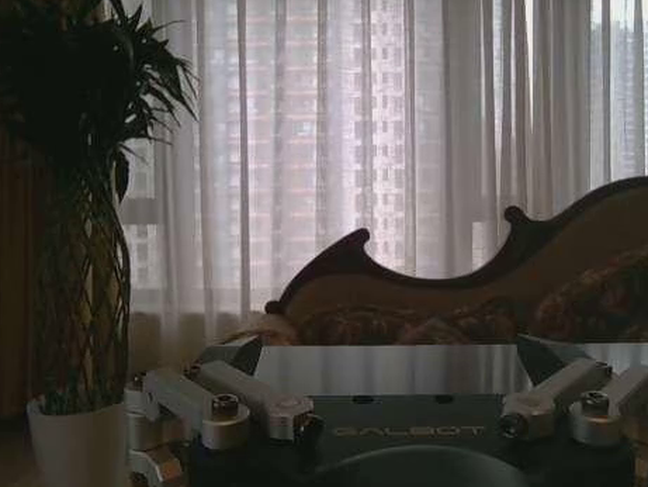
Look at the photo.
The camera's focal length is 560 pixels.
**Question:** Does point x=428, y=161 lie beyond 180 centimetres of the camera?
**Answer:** yes

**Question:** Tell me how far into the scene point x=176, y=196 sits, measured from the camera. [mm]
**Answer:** 2585 millimetres

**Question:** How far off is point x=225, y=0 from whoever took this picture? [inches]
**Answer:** 98.1 inches

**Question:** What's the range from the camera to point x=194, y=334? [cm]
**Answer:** 262.6 centimetres

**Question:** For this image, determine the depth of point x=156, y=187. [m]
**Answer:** 2.602 metres

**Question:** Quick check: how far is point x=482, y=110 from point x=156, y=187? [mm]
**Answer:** 1542 millimetres

